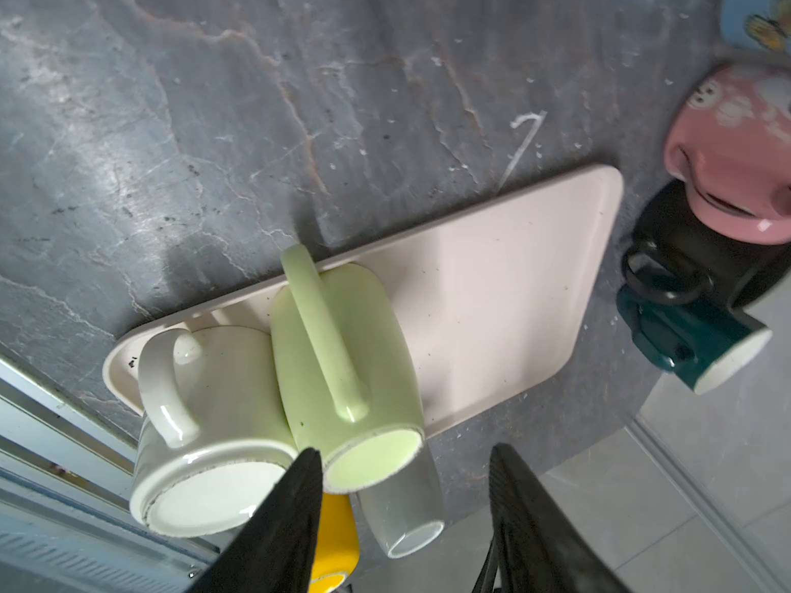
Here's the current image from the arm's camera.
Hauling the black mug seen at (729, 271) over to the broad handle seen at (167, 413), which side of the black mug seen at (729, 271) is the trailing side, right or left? right
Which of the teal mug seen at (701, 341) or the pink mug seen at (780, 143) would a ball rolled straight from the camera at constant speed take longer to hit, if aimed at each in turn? the teal mug
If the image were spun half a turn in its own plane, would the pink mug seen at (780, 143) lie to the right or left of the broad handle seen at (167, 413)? left
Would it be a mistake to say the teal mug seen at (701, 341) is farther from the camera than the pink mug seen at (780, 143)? no
